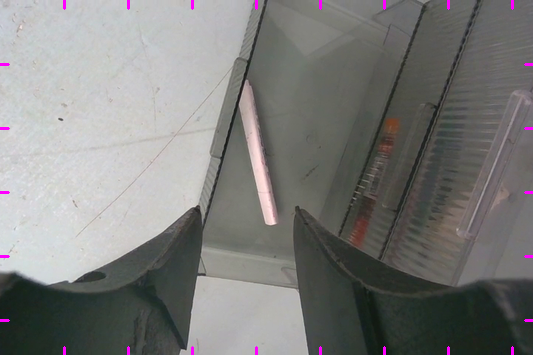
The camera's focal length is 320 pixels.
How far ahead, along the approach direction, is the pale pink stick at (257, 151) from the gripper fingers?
10.2 cm or so.
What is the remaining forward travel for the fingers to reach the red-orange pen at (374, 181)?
Estimated 6.3 cm.
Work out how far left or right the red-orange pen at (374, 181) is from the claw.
My estimate is 9.2 cm right.
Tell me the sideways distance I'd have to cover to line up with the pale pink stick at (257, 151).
0.8 cm right or so.
